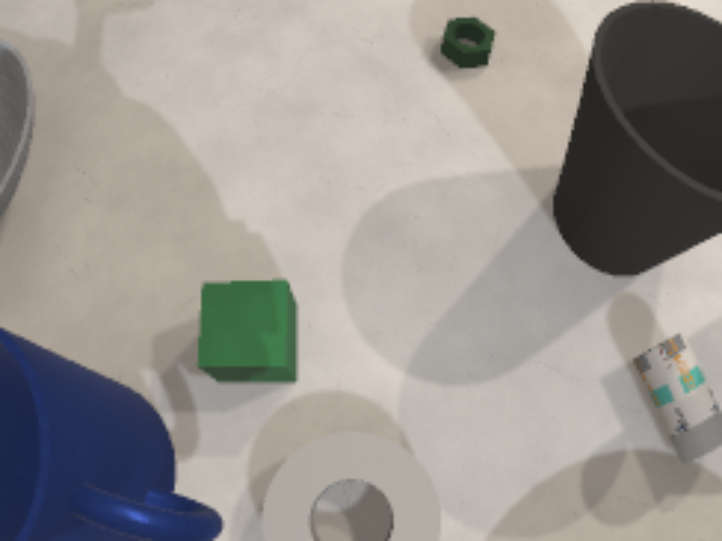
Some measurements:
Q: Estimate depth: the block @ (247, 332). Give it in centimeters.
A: 21.7 centimeters
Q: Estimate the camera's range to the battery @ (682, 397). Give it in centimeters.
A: 21.5 centimeters
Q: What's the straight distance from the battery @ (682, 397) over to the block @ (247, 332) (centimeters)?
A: 17.8 centimeters
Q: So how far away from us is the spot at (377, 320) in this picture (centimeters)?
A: 25.3 centimeters
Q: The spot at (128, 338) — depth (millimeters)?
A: 252 millimeters
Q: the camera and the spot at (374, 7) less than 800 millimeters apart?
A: yes
